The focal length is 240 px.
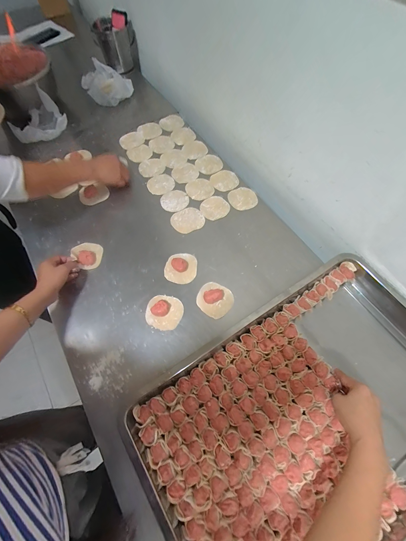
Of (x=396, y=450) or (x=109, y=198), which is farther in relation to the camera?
(x=109, y=198)

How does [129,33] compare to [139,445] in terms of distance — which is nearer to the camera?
[139,445]

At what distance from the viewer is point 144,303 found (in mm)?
543

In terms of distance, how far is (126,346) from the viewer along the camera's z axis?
1.657 ft

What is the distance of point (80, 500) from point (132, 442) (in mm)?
97

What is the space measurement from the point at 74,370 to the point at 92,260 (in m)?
0.246

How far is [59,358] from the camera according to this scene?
4.214 ft

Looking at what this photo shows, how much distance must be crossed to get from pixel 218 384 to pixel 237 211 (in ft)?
1.412

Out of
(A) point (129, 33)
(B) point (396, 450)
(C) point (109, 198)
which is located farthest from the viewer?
(A) point (129, 33)

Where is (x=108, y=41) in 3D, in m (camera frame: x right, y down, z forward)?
(-0.307, -0.749, 0.785)

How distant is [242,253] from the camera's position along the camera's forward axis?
58.9 centimetres

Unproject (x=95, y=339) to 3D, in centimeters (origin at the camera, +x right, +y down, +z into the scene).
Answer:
(-22.9, 14.7, 51.3)

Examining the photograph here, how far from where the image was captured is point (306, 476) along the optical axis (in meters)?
0.384

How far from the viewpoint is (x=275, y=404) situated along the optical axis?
0.431 m

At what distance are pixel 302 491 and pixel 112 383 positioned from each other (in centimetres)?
37.0

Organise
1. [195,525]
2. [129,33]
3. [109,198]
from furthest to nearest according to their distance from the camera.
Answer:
[129,33] → [109,198] → [195,525]

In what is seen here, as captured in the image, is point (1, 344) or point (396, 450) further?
point (396, 450)

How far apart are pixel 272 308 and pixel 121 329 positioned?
325 millimetres

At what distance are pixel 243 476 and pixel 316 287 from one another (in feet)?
1.226

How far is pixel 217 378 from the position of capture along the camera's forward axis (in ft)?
1.464

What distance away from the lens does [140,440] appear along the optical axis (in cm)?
40.7

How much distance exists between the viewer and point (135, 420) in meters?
0.423

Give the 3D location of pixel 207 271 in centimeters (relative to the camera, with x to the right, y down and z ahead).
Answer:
(1.1, 0.3, 57.0)
